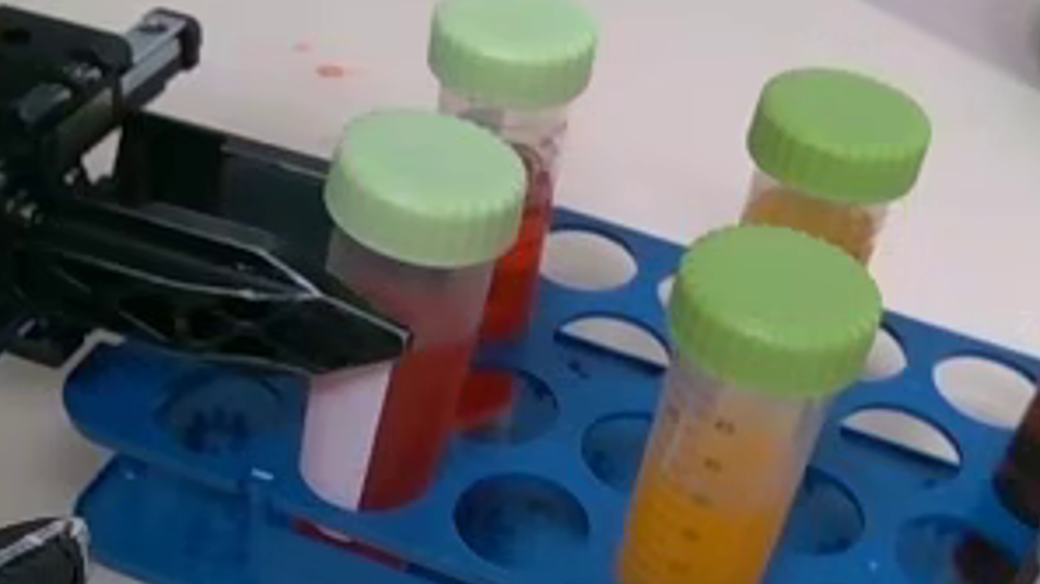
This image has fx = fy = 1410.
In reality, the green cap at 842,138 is 0.03 m wide.
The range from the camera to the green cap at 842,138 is 0.27 m.
